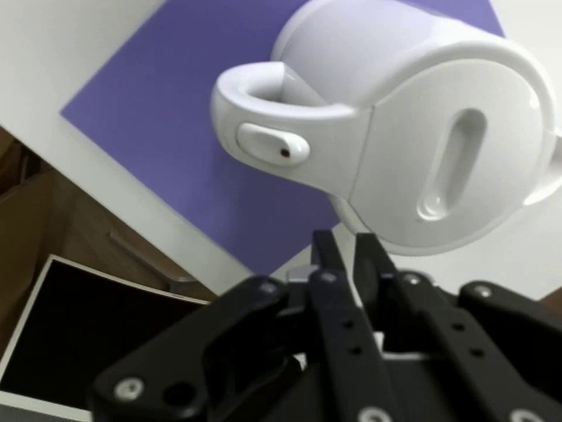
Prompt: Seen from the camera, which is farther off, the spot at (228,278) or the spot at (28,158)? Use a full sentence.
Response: Comparing the spot at (28,158) and the spot at (228,278), the more distant object is the spot at (28,158).

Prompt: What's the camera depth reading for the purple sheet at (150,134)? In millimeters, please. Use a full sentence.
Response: Looking through the camera, the purple sheet at (150,134) is about 370 millimetres away.

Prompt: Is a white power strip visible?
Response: no

